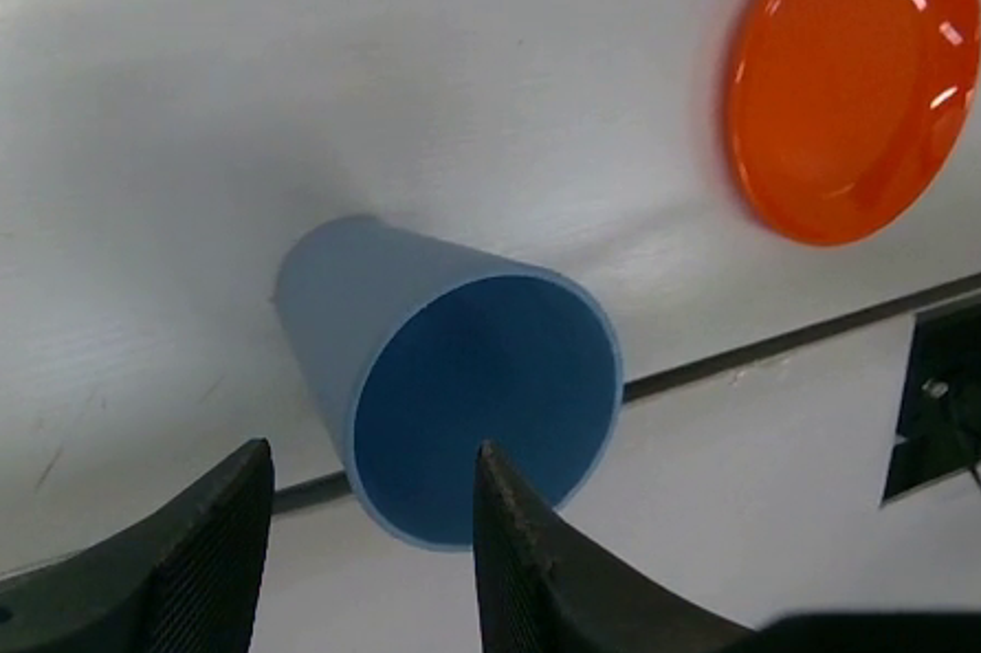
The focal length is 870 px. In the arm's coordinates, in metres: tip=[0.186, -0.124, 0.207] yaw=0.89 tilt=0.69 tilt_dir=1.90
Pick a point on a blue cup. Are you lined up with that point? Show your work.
Blue cup: pixel (438, 348)
Where the gripper would land if it went straight down: (176, 250)
Gap right in the picture ≈ 0.086 m
Gap up in the picture ≈ -0.035 m
Picture right, in the arm's axes = (cos(yaw), sin(yaw)) = (cos(0.89), sin(0.89)) = (0.629, 0.777)
Picture up, in the arm's axes = (-sin(yaw), cos(yaw)) = (-0.777, 0.629)
Move = gap right × picture right + gap up × picture up = 0.086 × (0.629, 0.777) + (-0.035) × (-0.777, 0.629) = (0.081, 0.045) m
New position = tip + move = (0.186, -0.124) + (0.081, 0.045) = (0.267, -0.079) m
Length of the move = √(0.081² + 0.045²) = 0.093 m
Lined up (within 0.02 m)? 0.093 ≥ 0.02, so no
